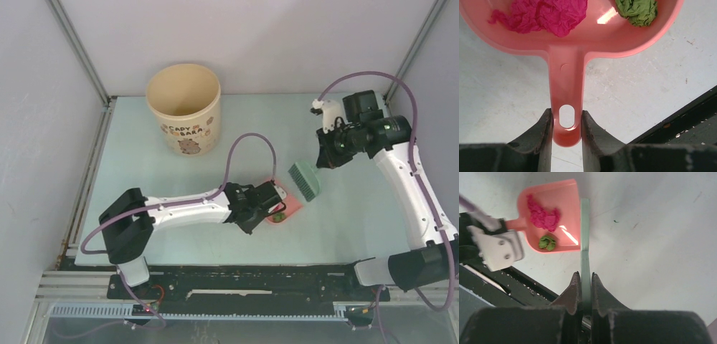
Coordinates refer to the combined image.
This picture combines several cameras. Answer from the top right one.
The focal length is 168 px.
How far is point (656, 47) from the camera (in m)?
0.16
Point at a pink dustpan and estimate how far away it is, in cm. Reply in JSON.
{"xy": [567, 77], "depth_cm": 12.1}
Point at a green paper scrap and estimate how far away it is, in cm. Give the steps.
Pixel: (637, 9)
Edge pixels: (619, 13), (657, 13)
Span in pixels = 657 - 619 = 38 px
Physical span ≈ 2.6 cm
Distance from the camera = focal length * physical span / span in pixels = 168 * 2.6 / 38 = 11.5 cm
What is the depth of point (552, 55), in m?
0.12
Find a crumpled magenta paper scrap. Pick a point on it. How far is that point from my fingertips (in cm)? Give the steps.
Where the fingertips would meet: pixel (569, 114), depth ≈ 14.9 cm
Crumpled magenta paper scrap: pixel (550, 16), depth ≈ 12.1 cm
Ahead = object depth - fingertip depth = 12.1 - 14.9 = -2.8 cm
Right of the fingertips ≈ -1.4 cm
Down from the fingertips ≈ -7.5 cm
Total distance = sqrt(ahead^2 + right^2 + down^2) = sqrt((-2.8)^2 + (-1.4)^2 + (-7.5)^2) = 8.1 cm
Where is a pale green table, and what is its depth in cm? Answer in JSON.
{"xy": [464, 86], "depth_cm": 21.2}
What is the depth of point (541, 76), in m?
0.19
